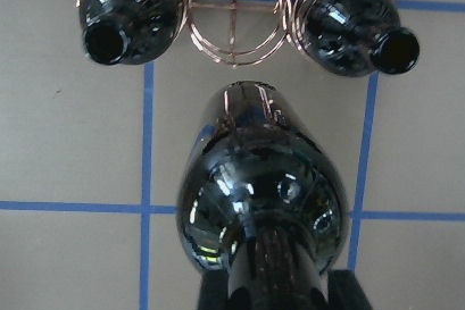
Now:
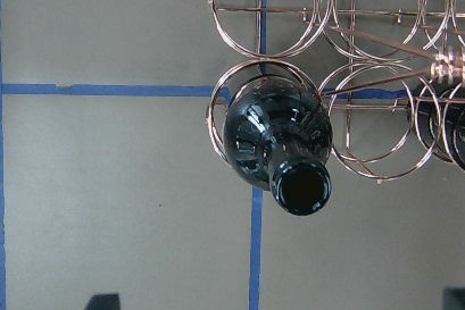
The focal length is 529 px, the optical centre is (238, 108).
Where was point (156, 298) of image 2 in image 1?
[56, 175]
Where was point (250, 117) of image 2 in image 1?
out of view
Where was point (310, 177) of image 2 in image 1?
[111, 36]
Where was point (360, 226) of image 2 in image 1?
hidden
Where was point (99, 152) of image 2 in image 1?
out of view
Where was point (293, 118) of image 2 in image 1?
out of view
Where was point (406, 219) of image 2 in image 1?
hidden
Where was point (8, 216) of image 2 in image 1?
out of view
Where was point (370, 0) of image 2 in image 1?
out of view
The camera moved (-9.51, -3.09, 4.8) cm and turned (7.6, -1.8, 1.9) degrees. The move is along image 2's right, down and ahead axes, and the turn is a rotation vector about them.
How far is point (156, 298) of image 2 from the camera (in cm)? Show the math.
Same point in image 1: (56, 175)
Lens distortion: small
With the camera's turn undone = (56, 175) rotated by (-7.6, 1.8, -1.9) degrees = (73, 253)
Shift in x = 73 - 156 = -83 px
Pixels from centre = 73 - 238 = -165 px
Depth = (focal length * move right - pixels from centre * move ahead) / shift = (529 * (-9.51) - (-165) * 4.8) / (-83) = (-5030.79 - (-792)) / (-83) = -4238.79 / (-83) = 51.1 cm
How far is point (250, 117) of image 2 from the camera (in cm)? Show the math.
Same point in image 1: out of view, so can't triangulate
Estimated depth: about 33.5 cm
